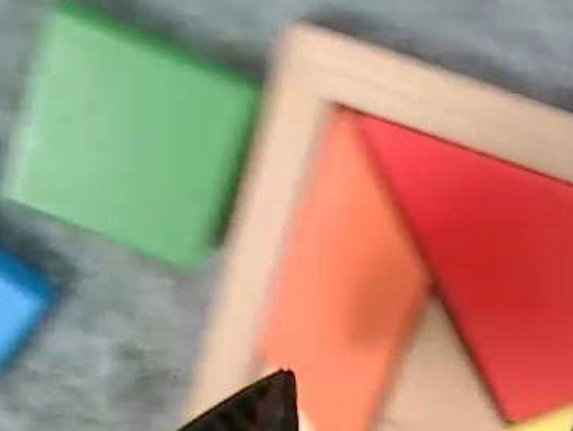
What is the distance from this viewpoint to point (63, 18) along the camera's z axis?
12.4 cm

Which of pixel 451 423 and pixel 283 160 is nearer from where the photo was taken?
pixel 283 160

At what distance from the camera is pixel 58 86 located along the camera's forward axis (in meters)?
0.13

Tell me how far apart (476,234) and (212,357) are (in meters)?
0.06

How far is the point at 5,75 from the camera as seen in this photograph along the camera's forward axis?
139mm

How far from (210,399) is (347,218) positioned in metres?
0.05

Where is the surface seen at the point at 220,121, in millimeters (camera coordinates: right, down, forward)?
(-11, -16, 127)

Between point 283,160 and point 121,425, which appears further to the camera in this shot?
point 121,425

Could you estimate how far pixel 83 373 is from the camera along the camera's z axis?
0.521 ft

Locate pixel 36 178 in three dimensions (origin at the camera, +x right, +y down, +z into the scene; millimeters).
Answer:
(-43, -6, 133)

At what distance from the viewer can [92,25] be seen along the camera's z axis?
0.12 m

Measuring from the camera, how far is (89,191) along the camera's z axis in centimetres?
13.3

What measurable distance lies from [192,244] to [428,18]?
0.06 m

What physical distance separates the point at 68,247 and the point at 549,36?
0.10 m

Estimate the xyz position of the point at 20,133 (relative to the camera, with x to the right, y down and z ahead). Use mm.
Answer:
(-45, -14, 131)

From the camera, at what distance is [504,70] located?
12.9cm

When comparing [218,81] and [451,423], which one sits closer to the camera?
[218,81]

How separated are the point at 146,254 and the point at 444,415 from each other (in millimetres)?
70

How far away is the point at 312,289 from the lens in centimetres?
13.8

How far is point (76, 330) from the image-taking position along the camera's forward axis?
155 millimetres
